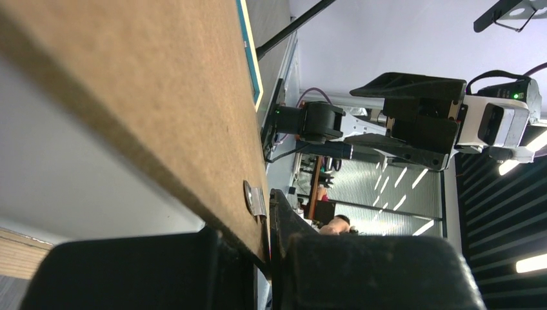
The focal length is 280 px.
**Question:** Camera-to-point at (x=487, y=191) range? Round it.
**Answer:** 3.55 m

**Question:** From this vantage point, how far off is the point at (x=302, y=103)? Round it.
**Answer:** 1.01 m

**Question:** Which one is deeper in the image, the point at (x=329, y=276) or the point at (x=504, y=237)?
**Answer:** the point at (x=504, y=237)

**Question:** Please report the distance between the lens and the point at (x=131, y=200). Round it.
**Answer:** 0.22 m

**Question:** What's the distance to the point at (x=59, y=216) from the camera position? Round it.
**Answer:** 0.16 m

